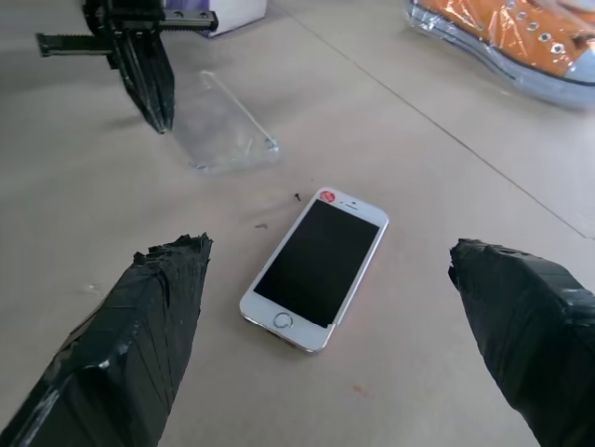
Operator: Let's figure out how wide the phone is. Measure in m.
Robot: 0.055
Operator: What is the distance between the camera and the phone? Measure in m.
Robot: 0.226
